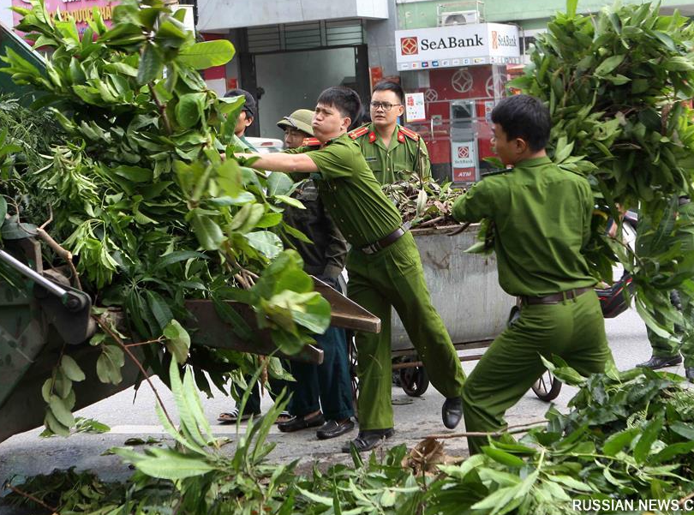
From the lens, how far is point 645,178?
464 cm

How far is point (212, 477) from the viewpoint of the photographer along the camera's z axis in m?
2.71

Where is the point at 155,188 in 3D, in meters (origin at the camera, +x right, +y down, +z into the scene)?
(-0.72, -0.26, 3.83)

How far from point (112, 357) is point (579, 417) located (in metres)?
1.67

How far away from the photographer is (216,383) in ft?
13.2

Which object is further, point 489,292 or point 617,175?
point 489,292

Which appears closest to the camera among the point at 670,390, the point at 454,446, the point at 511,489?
the point at 511,489

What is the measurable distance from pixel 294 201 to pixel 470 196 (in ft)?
2.47

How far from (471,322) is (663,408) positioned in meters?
2.86

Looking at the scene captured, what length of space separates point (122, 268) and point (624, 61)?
2.37m

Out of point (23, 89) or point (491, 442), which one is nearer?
point (491, 442)

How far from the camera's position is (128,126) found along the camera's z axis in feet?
12.7

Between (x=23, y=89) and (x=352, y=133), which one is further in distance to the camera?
(x=352, y=133)

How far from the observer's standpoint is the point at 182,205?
389cm

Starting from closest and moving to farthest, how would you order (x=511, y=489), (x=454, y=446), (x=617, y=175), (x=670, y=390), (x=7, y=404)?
(x=511, y=489) → (x=670, y=390) → (x=7, y=404) → (x=617, y=175) → (x=454, y=446)

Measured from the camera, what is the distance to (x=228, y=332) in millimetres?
3627

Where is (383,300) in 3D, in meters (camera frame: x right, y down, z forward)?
(0.20, 0.23, 5.49)

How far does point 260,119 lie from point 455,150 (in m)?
5.40

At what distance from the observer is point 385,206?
531 cm

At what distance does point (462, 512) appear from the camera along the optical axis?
2.65 meters

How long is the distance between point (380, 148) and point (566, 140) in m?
2.10

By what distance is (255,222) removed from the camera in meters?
2.93

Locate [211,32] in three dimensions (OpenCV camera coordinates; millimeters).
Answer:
(-3129, -5192, 23543)
